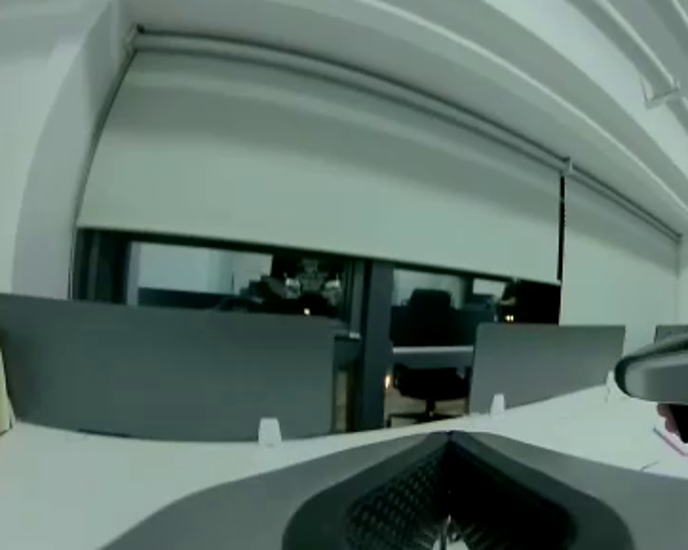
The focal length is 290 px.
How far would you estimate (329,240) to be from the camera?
0.846m

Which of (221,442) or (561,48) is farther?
(561,48)

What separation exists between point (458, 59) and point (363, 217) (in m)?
0.573

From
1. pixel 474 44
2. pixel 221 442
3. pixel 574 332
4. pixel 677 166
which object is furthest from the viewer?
pixel 677 166

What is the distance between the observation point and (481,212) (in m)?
0.946

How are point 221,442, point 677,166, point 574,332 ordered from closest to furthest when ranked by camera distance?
point 221,442 → point 574,332 → point 677,166

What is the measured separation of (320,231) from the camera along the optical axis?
0.841 m

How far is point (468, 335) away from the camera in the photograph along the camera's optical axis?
972 millimetres

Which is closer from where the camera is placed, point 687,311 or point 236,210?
point 236,210

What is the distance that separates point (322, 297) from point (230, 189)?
1.367 ft

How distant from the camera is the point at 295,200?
0.834 metres

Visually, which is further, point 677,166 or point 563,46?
point 677,166

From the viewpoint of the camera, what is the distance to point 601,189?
1.065 m

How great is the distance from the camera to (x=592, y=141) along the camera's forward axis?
2.750 feet

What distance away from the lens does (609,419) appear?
0.477 meters

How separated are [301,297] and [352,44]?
0.785 metres

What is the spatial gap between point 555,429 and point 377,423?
0.552m

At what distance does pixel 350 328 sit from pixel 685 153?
2303mm

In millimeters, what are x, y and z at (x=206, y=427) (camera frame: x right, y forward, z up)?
(-267, 500, -267)

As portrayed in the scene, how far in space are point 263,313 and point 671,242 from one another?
281.0 cm

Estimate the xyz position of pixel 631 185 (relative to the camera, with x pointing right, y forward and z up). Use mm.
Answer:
(1476, 993, 535)

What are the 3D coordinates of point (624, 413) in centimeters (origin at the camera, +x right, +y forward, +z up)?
(74.8, 48.6, -39.7)

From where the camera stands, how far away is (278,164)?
2.722 ft
